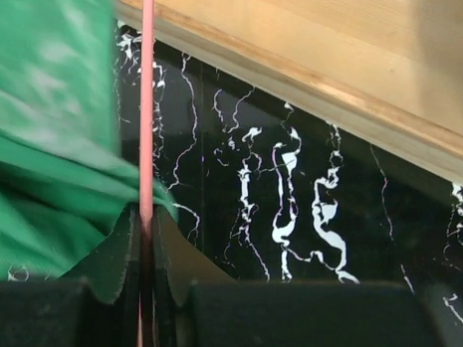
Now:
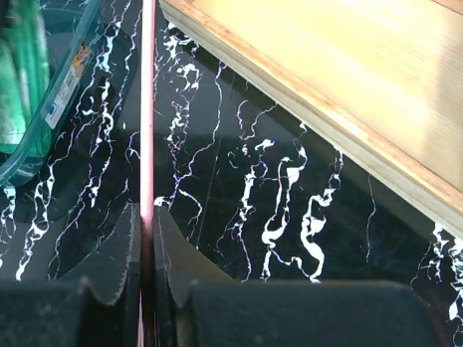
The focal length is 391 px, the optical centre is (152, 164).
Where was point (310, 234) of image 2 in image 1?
[324, 222]
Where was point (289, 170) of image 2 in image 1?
[284, 156]
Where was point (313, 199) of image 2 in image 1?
[318, 183]
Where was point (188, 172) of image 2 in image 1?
[175, 180]
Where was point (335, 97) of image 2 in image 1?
[315, 69]
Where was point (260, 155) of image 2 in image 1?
[249, 146]
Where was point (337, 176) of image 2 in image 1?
[337, 153]
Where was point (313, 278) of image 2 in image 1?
[338, 271]
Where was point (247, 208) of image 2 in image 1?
[249, 207]
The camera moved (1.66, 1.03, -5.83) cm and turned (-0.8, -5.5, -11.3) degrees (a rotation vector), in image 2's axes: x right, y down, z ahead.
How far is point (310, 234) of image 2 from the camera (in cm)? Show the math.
Match in image 1: (324, 222)
Lens distortion: small
Without the rotation = (324, 222) rotated by (0.8, 5.5, 11.3) degrees = (355, 257)
Shift in x = 355 - 310 = 45 px
Pixels from centre = 355 - 152 = 203 px
Depth = (focal length · move right - pixels from centre · move ahead) / shift = (391 · 1.66 - 203 · (-5.83)) / 45 = (649.06 - (-1183.49)) / 45 = 1832.55 / 45 = 40.7 cm
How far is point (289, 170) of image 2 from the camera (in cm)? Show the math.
Match in image 1: (284, 156)
Lens distortion: small
Without the rotation = (284, 156) rotated by (0.8, 5.5, 11.3) degrees = (327, 181)
Shift in x = 327 - 289 = 38 px
Pixels from centre = 327 - 152 = 175 px
Depth = (focal length · move right - pixels from centre · move ahead) / shift = (391 · 1.66 - 175 · (-5.83)) / 38 = (649.06 - (-1020.25)) / 38 = 1669.31 / 38 = 43.9 cm
